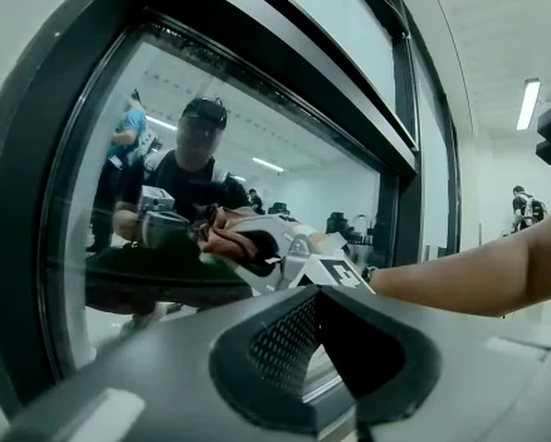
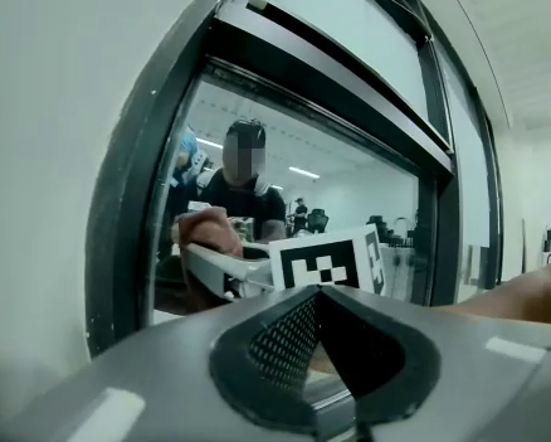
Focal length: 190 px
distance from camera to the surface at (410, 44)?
0.592 meters

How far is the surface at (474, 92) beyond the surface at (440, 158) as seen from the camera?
0.730 meters

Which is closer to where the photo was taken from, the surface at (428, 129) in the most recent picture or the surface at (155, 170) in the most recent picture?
the surface at (155, 170) in the most recent picture

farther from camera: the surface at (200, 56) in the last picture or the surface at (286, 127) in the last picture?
the surface at (286, 127) in the last picture

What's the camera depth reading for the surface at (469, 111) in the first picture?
1.602 meters

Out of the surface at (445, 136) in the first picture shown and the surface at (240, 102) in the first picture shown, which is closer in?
the surface at (240, 102) in the first picture shown

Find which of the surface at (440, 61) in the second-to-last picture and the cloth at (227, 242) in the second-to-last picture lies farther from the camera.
the surface at (440, 61) in the second-to-last picture

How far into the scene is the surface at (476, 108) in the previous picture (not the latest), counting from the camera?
1.512 meters

